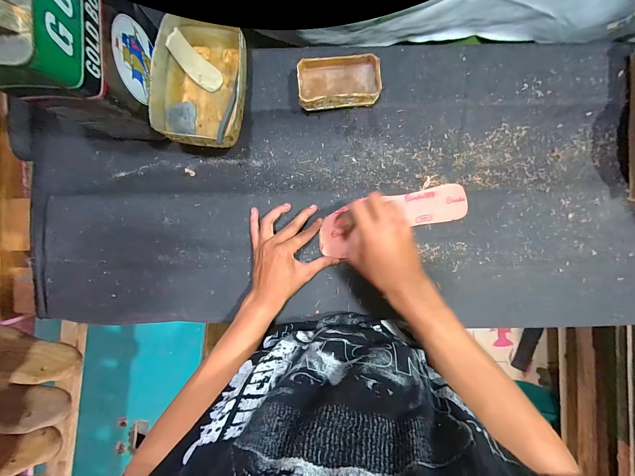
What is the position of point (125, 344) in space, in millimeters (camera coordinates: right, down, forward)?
(-512, 285, 768)

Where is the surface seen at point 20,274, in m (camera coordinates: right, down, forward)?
(-0.514, 0.063, 0.497)

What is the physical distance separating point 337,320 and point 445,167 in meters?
0.32

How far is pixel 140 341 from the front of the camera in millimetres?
738

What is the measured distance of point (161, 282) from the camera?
482 millimetres

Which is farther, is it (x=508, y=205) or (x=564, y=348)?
(x=564, y=348)

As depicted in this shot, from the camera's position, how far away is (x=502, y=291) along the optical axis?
0.47 meters

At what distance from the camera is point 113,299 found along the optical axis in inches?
19.27

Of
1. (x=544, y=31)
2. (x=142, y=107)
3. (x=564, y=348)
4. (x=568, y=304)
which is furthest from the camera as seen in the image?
(x=564, y=348)

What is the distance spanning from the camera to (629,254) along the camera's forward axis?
47.5cm

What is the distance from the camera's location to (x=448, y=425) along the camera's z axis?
250 mm

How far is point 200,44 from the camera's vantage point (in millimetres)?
468

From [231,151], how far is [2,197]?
400mm

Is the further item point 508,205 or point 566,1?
point 566,1

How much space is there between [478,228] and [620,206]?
9.17 inches

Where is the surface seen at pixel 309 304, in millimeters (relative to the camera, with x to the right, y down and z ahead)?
(-14, 110, 477)

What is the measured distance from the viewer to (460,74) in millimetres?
477

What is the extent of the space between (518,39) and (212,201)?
2.824 feet

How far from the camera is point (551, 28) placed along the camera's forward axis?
69.1cm

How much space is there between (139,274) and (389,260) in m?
0.41

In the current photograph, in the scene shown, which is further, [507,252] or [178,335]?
[178,335]

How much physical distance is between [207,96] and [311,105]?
178 mm

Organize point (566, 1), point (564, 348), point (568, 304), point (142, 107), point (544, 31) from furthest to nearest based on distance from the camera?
point (564, 348), point (544, 31), point (566, 1), point (568, 304), point (142, 107)
